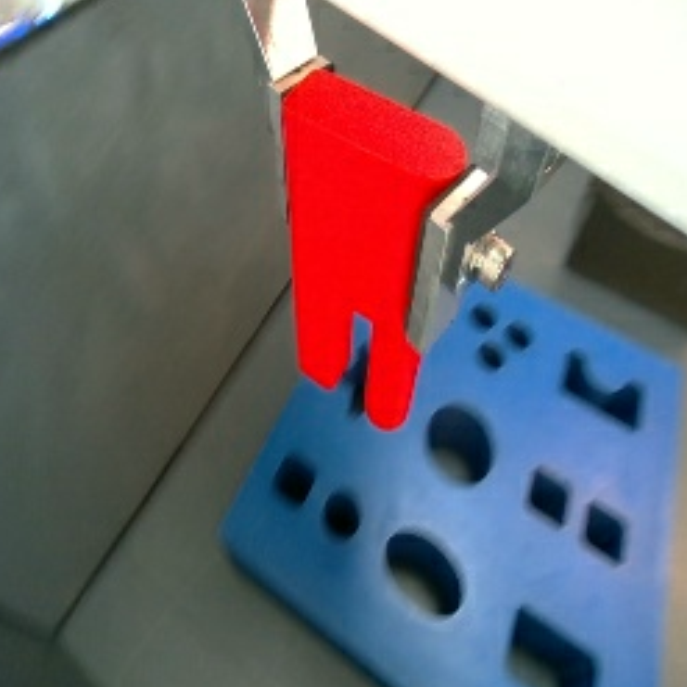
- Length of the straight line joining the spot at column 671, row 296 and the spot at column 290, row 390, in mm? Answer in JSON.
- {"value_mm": 331}
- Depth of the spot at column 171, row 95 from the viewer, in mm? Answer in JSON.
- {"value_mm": 325}
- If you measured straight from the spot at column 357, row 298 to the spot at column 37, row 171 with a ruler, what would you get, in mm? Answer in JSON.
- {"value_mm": 238}
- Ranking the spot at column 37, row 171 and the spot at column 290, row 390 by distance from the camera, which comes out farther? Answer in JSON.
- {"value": "spot at column 290, row 390"}
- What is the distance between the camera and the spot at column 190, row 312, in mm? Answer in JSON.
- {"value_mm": 327}
